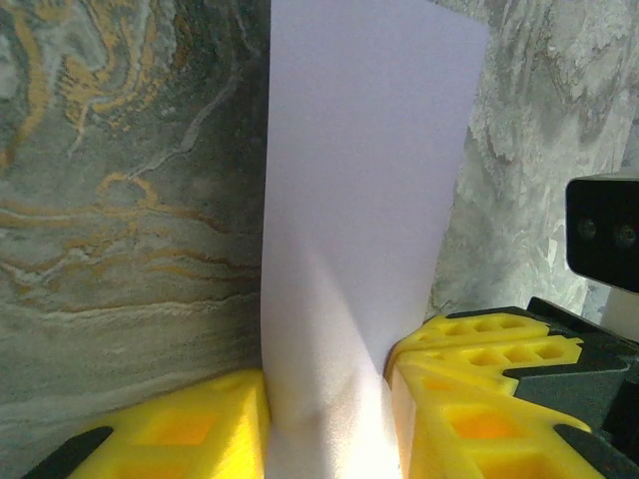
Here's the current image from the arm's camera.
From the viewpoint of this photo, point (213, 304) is 0.09 m away.
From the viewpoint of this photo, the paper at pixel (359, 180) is 0.08 m away.
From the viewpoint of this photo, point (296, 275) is 0.08 m away.
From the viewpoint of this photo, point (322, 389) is 0.09 m away.
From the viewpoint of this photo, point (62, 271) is 0.06 m away.
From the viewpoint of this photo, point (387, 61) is 0.07 m away.
